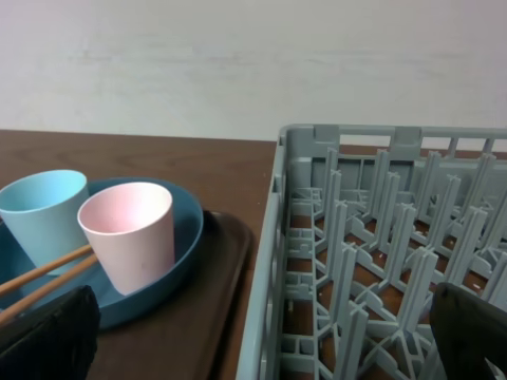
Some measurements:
* **the pinkish-white cup at (x=125, y=216) left or right of hand:** Left
* **hand lateral shift for the light blue cup at (x=52, y=230):** Left by 17.6 cm
* **the light blue bowl at (x=0, y=262) left/right from fingers:** Left by 23.7 cm
* **lens-to-light blue bowl at (x=0, y=262) distance:** 31.3 cm
* **fingertips to the light blue cup at (x=52, y=230) along approach axis:** 17.7 cm
* **the pinkish-white cup at (x=125, y=216) forward distance from tips along the tool axis:** 20.3 cm
